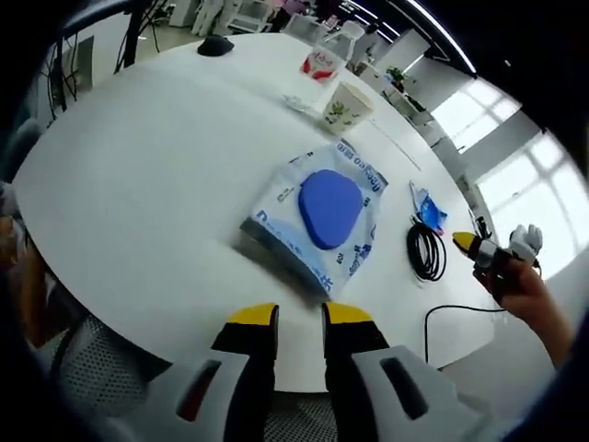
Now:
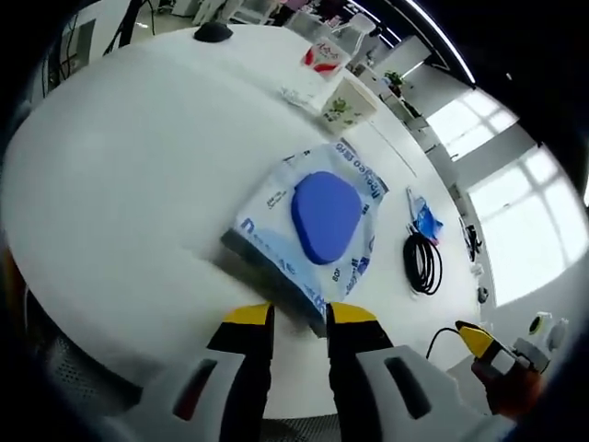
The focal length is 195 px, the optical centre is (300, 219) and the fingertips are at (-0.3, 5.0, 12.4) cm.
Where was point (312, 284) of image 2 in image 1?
[318, 265]
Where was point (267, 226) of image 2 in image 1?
[278, 217]
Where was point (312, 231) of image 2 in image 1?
[317, 221]
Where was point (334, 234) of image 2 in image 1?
[337, 223]
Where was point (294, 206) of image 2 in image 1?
[300, 200]
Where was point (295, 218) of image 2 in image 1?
[302, 210]
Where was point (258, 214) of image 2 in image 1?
[270, 207]
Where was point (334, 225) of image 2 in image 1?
[337, 215]
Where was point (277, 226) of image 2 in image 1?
[287, 217]
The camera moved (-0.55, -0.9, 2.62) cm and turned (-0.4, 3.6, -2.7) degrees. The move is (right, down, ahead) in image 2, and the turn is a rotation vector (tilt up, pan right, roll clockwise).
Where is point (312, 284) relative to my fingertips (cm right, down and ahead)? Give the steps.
Match in image 1: (318, 265)
Lens distortion: small
With the camera's turn undone = (318, 265) rotated by (0.4, -3.6, 2.7) degrees = (304, 264)
Shift in y = 264 - 284 = -20 px
Pixels from centre = 264 - 219 = 45 px
Depth = (focal length * move down - pixels from centre * move ahead) / shift = (195 * (-0.9) - 45 * 2.62) / (-20) = (-175.5 - 117.9) / (-20) = -293.4 / (-20) = 14.7 cm
Right of the camera ≈ 1.0 cm
Down from the camera ≈ 5.1 cm
Offset = (right, down, depth) - fingertips = (1.0, 5.1, 14.7) - (-0.3, 5.0, 12.4) = (1.3, 0.1, 2.3) cm
Between the fingers? no
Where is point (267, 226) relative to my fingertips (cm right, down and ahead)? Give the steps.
Match in image 1: (278, 217)
Lens distortion: small
With the camera's turn undone = (278, 217) rotated by (0.4, -3.6, 2.7) degrees = (266, 214)
Shift in y = 214 - 226 = -12 px
Pixels from centre = 214 - 219 = -5 px
Depth = (focal length * move down - pixels from centre * move ahead) / shift = (195 * (-0.9) - (-5) * 2.62) / (-12) = (-175.5 - (-13.1)) / (-12) = -162.4 / (-12) = 13.5 cm
Right of the camera = (x - centre x) * depth / focal length = (267 - 300) * 13.5 / 195 = -2.3 cm
Down from the camera = (y - centre y) * depth / focal length = (226 - 219) * 13.5 / 195 = 0.5 cm
Offset = (right, down, depth) - fingertips = (-2.3, 0.5, 13.5) - (-0.3, 5.0, 12.4) = (-2.0, -4.5, 1.1) cm
Between the fingers? no
